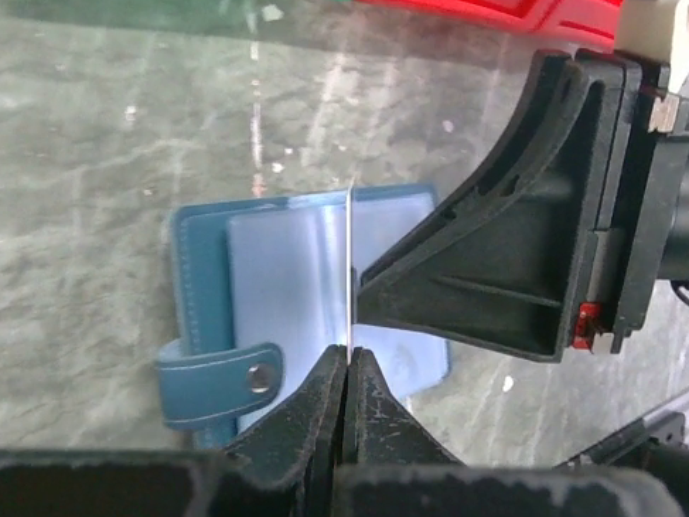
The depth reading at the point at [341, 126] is 25 cm.
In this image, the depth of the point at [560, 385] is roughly 38 cm.
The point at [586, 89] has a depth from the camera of 16 cm.
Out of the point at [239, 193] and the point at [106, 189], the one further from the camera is the point at [239, 193].
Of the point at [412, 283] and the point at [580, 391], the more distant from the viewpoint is the point at [580, 391].
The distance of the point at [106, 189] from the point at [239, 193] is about 5 cm.
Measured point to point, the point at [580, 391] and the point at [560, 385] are 3 cm apart.
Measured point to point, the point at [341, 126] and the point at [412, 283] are 9 cm apart.
